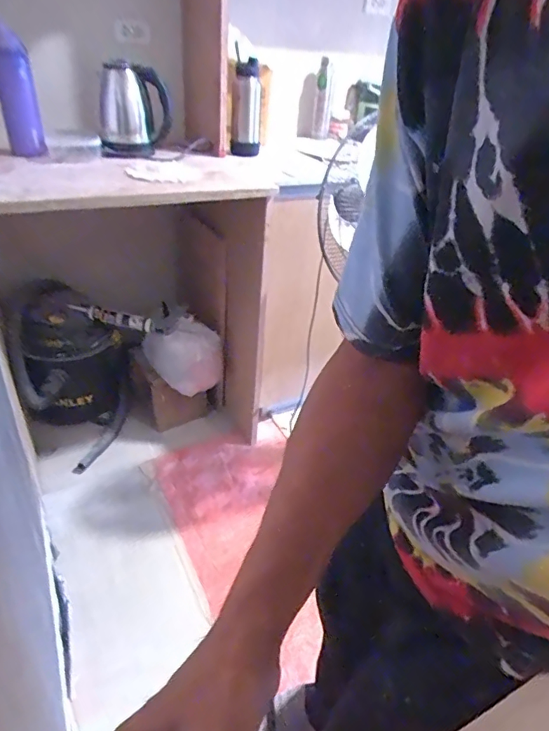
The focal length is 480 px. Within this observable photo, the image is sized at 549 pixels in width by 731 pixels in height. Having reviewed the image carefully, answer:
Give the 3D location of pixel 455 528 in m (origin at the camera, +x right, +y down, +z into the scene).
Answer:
(0.147, 0.132, 0.390)

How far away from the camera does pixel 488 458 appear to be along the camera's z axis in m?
0.347

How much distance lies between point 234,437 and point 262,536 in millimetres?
1628

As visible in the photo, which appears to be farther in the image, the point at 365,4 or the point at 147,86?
the point at 365,4

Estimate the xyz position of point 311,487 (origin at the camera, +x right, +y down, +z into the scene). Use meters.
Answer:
(0.027, 0.087, 0.346)

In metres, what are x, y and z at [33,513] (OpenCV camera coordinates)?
(-0.643, 0.394, 1.283)

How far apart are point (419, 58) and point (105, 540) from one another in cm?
152.8

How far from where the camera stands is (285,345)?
6.344 feet

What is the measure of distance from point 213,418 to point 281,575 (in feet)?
5.732

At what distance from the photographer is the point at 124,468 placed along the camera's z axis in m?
1.774

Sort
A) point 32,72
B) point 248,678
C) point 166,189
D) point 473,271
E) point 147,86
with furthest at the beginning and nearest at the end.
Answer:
point 32,72 > point 147,86 > point 166,189 > point 248,678 > point 473,271

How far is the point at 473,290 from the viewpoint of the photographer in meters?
0.252

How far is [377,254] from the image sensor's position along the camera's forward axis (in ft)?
1.047

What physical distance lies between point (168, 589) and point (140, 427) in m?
0.760

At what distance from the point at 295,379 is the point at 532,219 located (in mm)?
1834

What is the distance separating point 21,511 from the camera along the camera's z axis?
1.243m

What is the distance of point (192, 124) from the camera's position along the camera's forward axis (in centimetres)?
173.9

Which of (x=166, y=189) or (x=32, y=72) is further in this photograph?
(x=32, y=72)

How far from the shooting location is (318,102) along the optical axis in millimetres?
1899

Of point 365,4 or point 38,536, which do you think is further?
point 365,4

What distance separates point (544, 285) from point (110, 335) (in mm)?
1888

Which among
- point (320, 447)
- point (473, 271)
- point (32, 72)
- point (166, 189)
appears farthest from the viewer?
point (32, 72)

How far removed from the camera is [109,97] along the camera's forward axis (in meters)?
1.481
